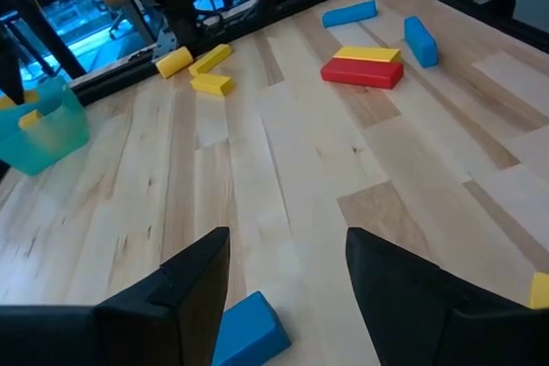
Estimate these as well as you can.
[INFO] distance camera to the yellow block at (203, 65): 53.8 cm.
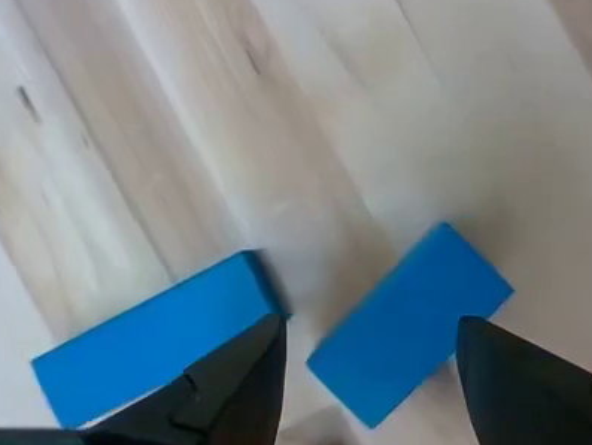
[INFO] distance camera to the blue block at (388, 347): 14.2 cm.
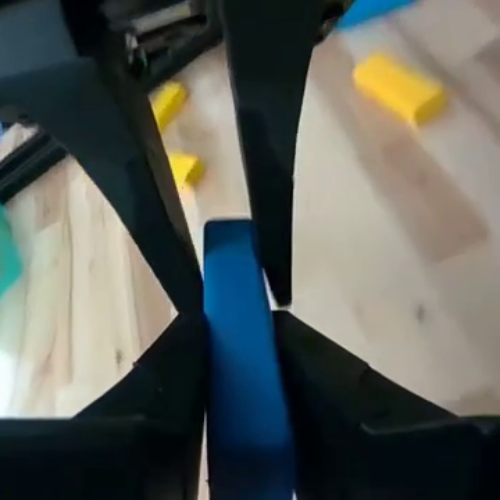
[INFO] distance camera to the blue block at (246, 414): 7.5 cm.
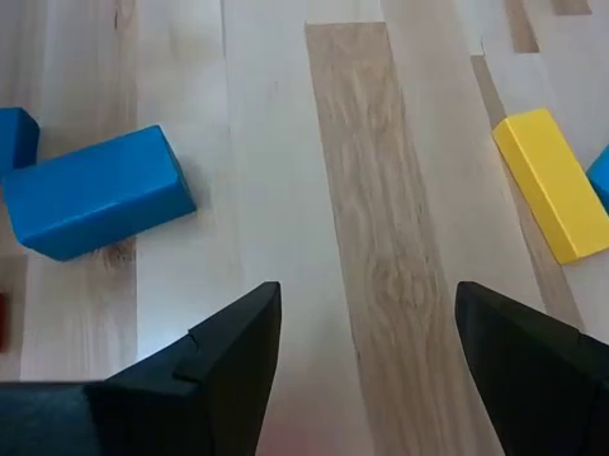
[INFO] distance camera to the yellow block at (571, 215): 18.5 cm.
